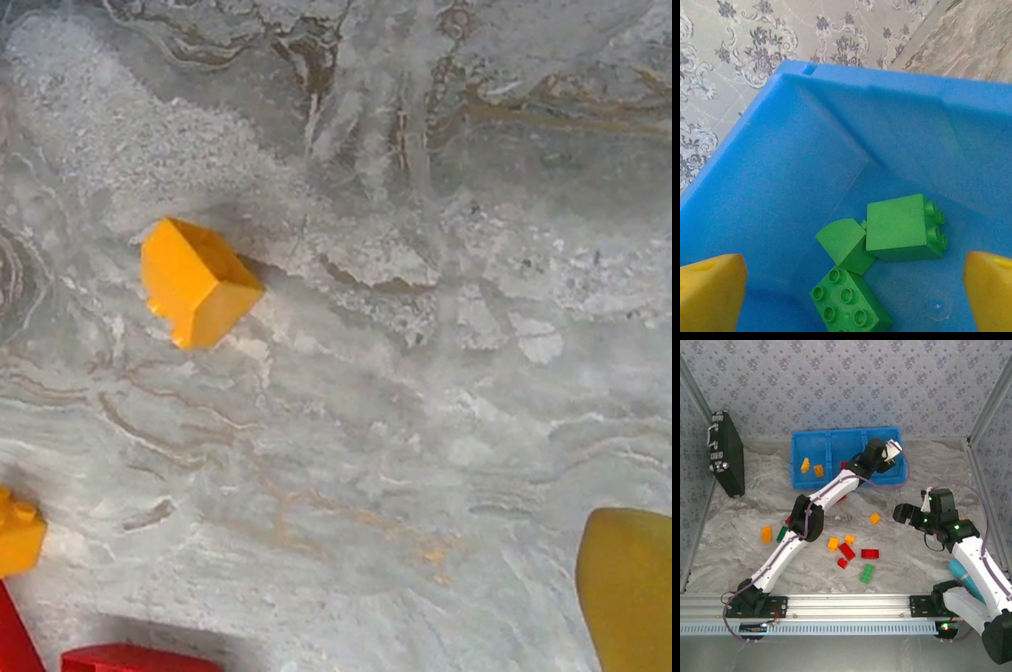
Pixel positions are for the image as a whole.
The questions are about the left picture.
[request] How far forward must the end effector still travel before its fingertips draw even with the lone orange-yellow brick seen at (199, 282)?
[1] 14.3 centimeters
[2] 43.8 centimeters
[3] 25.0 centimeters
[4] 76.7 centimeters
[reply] 1
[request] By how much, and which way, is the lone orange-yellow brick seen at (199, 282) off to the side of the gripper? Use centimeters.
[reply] 1.2 centimeters left.
